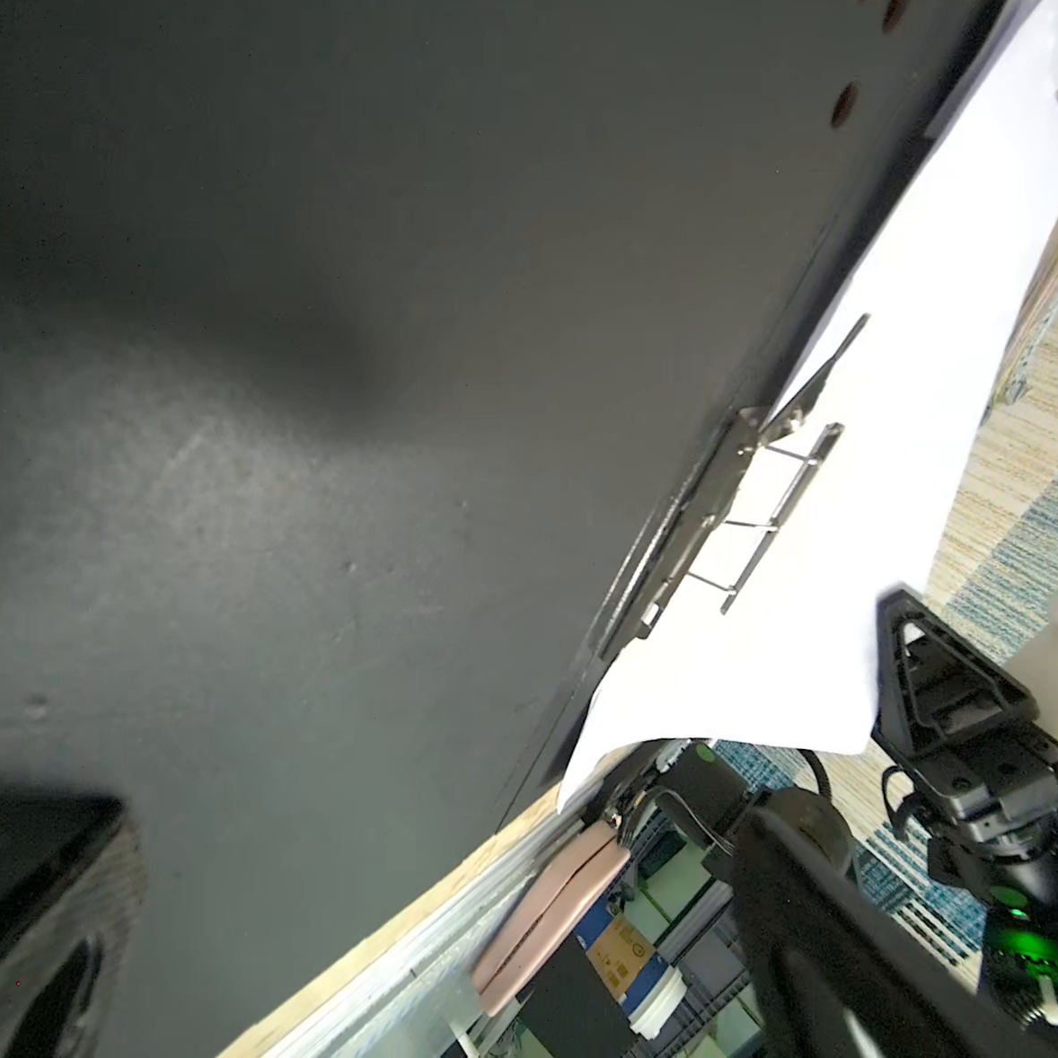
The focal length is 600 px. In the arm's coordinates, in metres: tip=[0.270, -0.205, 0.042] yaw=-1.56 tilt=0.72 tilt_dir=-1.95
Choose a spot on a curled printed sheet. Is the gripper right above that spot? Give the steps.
Curled printed sheet: at (763, 674)
Going straight down, the gripper lands at: (330, 694)
Gap right in the picture ~ 0.217 m
Gap up in the picture ~ -0.163 m (as if seen from straight overhead; perspective puts the point's pixel above the landing spot)
Picture right, in the arm's axes = (cos(yaw), sin(yaw)) = (cos(-1.56), sin(-1.56)) = (0.011, -1.000)
Picture up, in the arm's axes = (-sin(yaw), cos(yaw)) = (1.000, 0.011)
Move = gap right * picture right + gap up * picture up = 0.217 * (0.011, -1.000) + (-0.163) * (1.000, 0.011) = (-0.161, -0.219) m
Target = tip + move = (0.270, -0.205) + (-0.161, -0.219) = (0.109, -0.424) m
Distance to move = sqrt((-0.161)**2 + (-0.219)**2) = 0.272 m
Lined up (within 0.02 m)? 0.272 >= 0.02, so no
